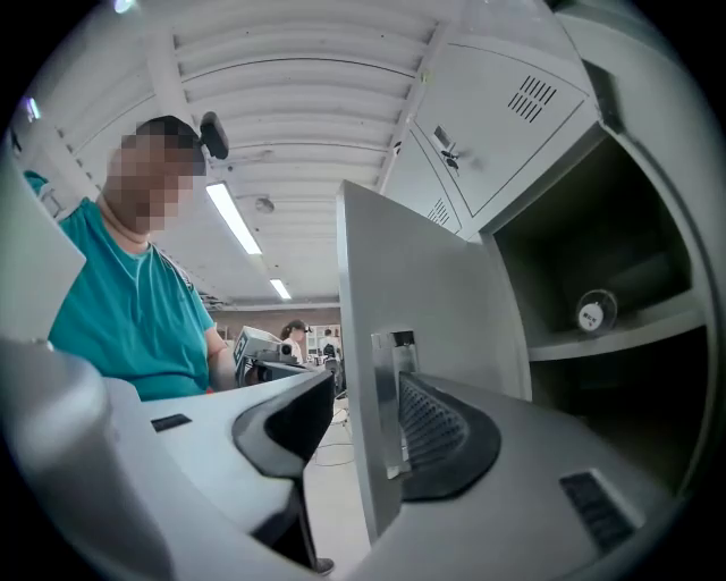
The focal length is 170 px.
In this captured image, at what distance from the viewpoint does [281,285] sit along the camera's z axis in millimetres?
3461

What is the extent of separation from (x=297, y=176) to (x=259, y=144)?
1.687 ft

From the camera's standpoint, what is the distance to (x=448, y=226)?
329 millimetres

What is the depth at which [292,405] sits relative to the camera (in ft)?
0.214

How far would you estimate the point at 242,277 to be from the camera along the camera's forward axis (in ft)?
11.293

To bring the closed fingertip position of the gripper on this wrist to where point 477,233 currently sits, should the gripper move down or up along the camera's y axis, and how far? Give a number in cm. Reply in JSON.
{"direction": "up", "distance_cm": 15.0}

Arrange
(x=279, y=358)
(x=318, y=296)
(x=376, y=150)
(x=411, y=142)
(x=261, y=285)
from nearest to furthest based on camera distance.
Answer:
(x=279, y=358) < (x=411, y=142) < (x=376, y=150) < (x=261, y=285) < (x=318, y=296)

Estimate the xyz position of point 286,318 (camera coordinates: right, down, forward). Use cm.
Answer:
(-230.3, 85.5, 476.4)

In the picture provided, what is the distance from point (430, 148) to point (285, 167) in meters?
1.708

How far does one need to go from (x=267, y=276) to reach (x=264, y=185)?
95.75 inches

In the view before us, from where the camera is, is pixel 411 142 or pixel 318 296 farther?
pixel 318 296

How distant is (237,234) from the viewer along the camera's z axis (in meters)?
1.737

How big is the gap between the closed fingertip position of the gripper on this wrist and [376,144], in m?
1.906

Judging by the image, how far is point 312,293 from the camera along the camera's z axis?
4840 mm

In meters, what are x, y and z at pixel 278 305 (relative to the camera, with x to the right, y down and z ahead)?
(-2.464, 0.473, 4.598)

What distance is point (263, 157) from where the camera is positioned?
126.6 cm

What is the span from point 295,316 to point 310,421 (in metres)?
5.243

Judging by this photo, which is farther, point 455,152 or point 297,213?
point 297,213

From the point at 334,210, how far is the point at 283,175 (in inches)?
31.49

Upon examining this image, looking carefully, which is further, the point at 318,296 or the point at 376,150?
the point at 318,296

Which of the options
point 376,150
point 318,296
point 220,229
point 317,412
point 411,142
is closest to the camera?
point 317,412

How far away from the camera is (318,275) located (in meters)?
4.012

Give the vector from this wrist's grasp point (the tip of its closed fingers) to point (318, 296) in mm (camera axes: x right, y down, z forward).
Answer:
(-1355, 165, 4822)

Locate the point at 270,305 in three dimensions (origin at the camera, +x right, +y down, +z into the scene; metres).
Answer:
(-2.680, 0.471, 4.523)

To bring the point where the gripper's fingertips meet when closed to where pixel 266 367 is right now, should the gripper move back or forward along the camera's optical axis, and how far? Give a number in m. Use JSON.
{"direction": "forward", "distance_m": 0.105}

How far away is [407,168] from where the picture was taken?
1.558ft

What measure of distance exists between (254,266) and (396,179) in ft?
11.177
